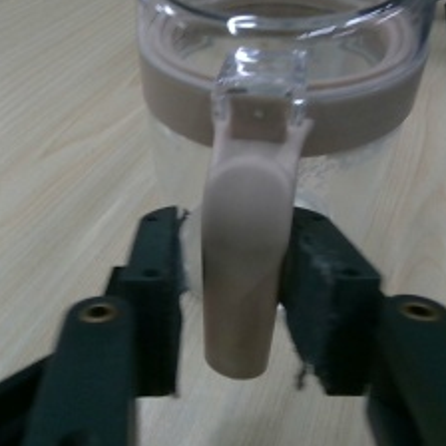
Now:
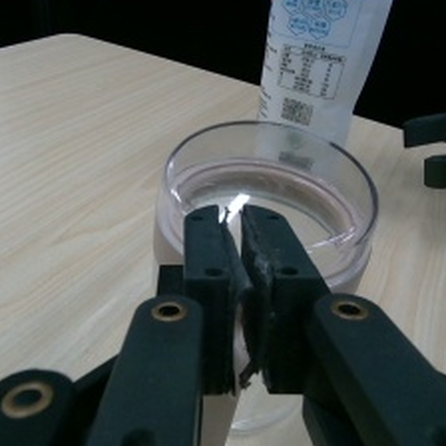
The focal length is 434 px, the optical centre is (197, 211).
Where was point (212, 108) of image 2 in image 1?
out of view
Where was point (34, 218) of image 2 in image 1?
[15, 135]
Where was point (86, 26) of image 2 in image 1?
out of view
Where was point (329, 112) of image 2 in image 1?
out of view
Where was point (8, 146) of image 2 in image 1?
out of view
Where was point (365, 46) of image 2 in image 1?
out of view
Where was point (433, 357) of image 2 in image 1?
out of view
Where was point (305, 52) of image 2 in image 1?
out of view
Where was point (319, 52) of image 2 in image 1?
out of view
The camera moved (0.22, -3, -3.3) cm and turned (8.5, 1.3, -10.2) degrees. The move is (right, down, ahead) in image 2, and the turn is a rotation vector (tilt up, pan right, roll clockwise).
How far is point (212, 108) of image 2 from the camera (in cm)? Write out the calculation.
In image 1: out of view, so can't triangulate
Depth ≈ 47.4 cm
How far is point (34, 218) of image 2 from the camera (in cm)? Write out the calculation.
In image 1: (15, 135)
Lens distortion: small
Corrected for the turn = (15, 135) rotated by (-8.5, -1.3, 10.2) degrees = (18, 168)
Shift in y = 168 - 218 = -50 px
Pixels from centre = 168 - 211 = -43 px
Depth = (focal length × move down - pixels from centre × move ahead) / shift = (434 × (-3) - (-43) × (-3.3)) / (-50) = (-1302 - 141.9) / (-50) = -1443.9 / (-50) = 28.9 cm
